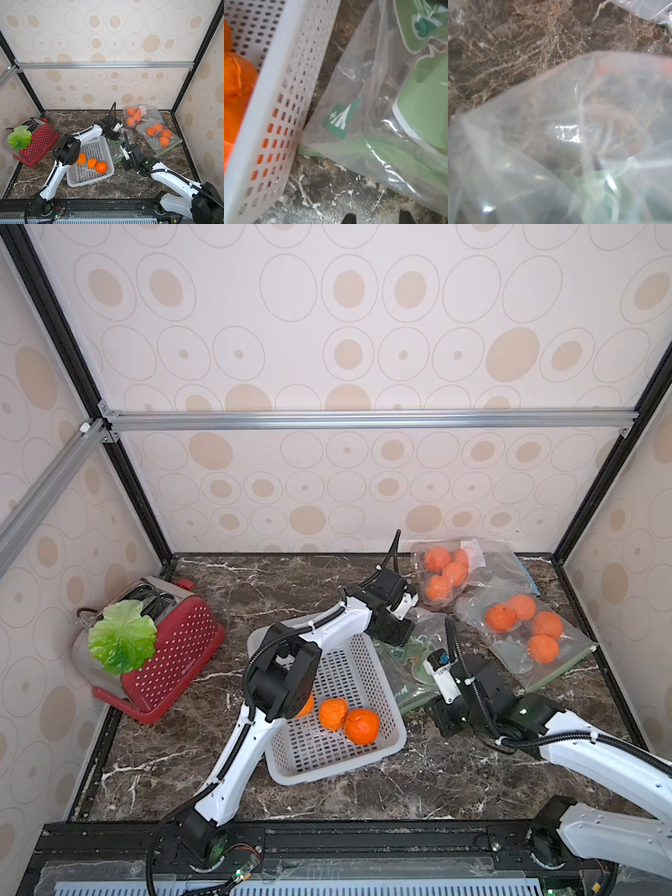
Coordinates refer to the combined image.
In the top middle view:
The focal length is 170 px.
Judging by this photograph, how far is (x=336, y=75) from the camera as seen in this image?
217mm

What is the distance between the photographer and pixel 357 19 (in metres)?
0.226

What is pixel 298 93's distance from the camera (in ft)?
0.595

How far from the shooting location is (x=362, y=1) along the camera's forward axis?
0.230 metres

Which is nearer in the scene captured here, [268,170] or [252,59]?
[268,170]

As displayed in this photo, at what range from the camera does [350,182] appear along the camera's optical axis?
182 mm

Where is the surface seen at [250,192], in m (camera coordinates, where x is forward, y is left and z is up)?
(0.137, 0.058, -0.054)

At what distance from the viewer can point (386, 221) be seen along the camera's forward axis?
160mm

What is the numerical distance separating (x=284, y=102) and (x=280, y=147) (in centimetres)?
3.9

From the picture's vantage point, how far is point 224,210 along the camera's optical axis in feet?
0.342

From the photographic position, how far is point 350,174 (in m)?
0.184

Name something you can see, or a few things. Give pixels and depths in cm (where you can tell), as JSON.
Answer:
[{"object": "small green label", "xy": [341, 115]}, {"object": "white perforated basket", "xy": [280, 76], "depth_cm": 11.8}]

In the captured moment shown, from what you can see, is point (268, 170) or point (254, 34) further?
point (254, 34)

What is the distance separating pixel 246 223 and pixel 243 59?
0.144m

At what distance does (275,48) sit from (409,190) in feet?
0.512

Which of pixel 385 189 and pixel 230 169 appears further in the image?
pixel 385 189

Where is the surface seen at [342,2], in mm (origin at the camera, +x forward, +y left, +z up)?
(241, -11, 134)

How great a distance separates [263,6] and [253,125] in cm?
21.8
